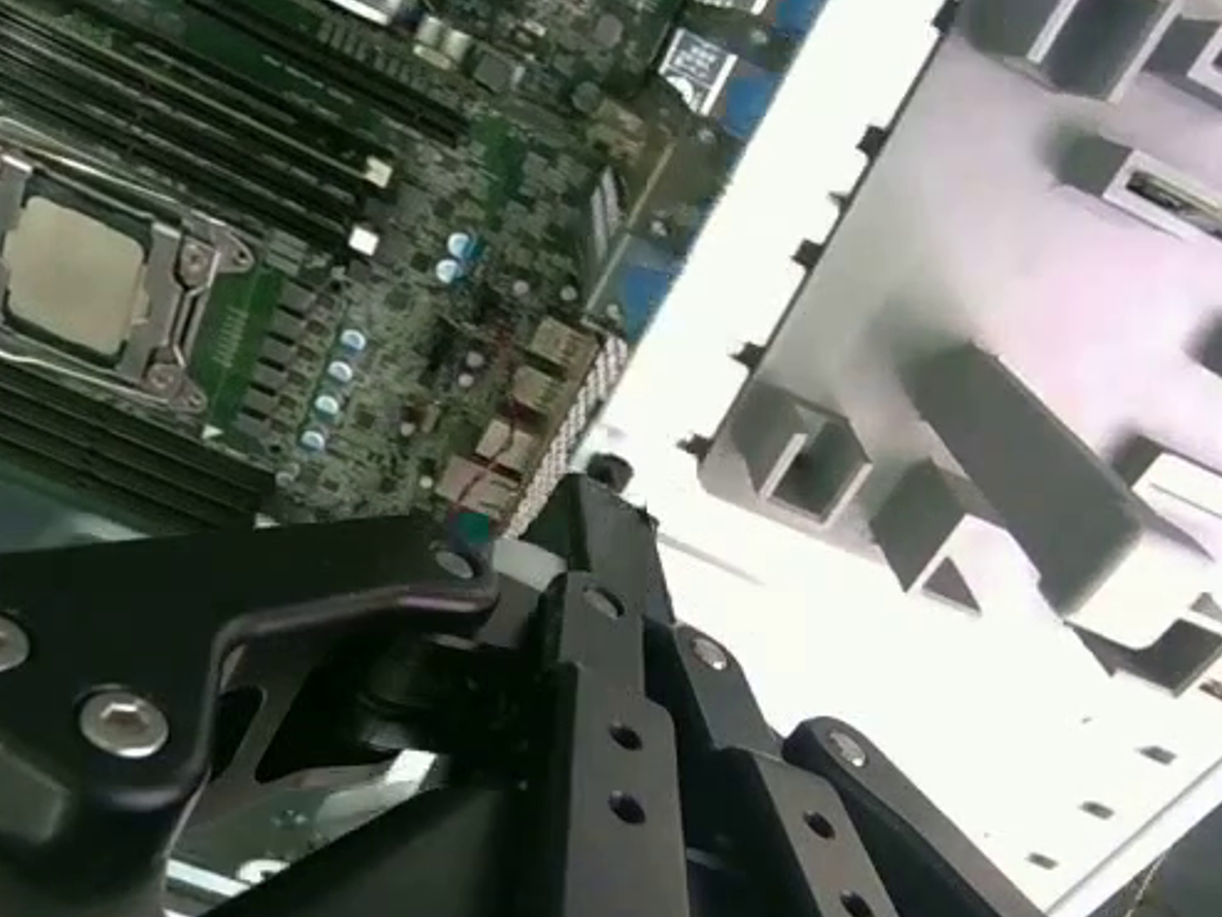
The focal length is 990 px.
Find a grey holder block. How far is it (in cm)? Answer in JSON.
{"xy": [1119, 568], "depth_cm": 23.4}
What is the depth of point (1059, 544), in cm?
25.4
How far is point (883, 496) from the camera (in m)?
0.379
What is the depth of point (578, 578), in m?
0.129
